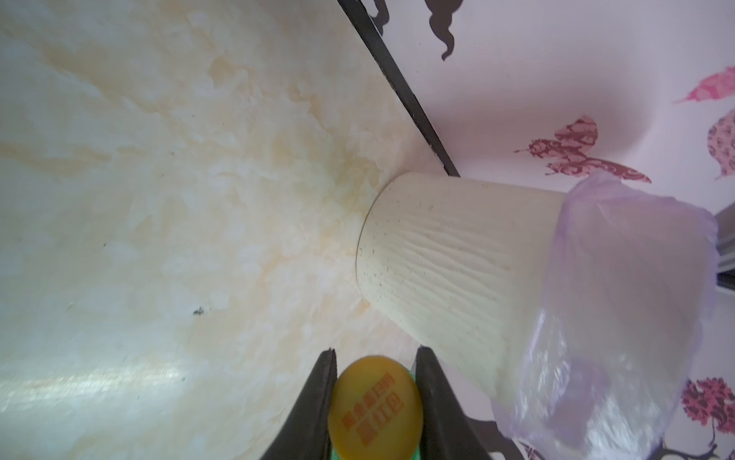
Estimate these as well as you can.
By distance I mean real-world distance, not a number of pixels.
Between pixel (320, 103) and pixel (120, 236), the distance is 186 millimeters.
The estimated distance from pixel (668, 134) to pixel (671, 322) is 252 millimeters.
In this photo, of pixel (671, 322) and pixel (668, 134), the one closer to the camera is pixel (671, 322).
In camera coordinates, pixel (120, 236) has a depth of 174 millimeters.
